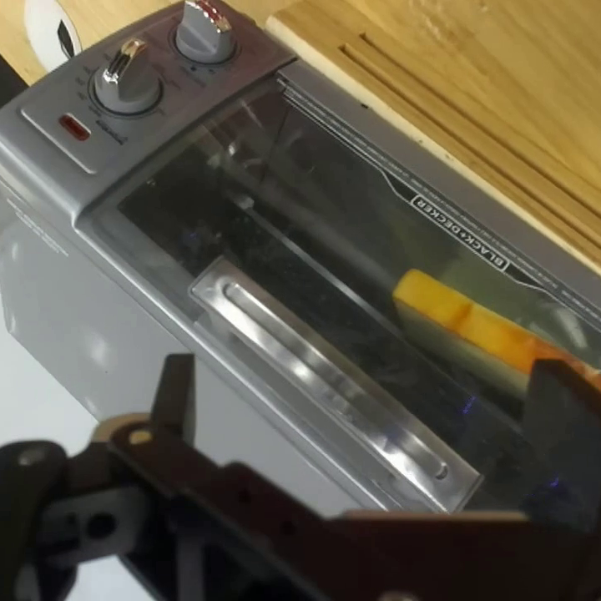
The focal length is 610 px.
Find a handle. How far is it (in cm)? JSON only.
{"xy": [333, 384], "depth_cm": 22.6}
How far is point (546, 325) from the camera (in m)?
0.325
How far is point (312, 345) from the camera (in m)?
0.230
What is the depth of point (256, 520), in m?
0.086
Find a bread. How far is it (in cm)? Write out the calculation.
Position in the image: (472, 328)
Edges: (497, 386), (528, 330)
Size in pixels = sqrt((528 - 497)^2 + (386 - 330)^2) = 64 px
Actual size: about 3.2 cm
Distance = focal length * actual size / size in pixels = 610 * 3.2 / 64 = 30.5 cm
